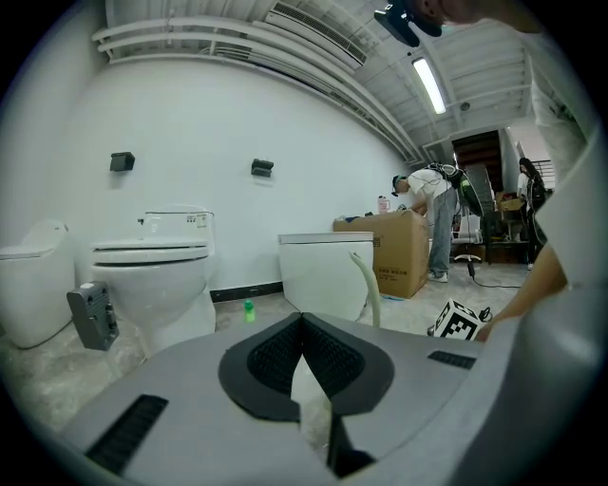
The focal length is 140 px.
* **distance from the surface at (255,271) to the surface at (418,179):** 1.82 m.
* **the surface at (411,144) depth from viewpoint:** 2.29 m.
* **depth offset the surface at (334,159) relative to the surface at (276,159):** 0.38 m.
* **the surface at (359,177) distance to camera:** 1.83 m.
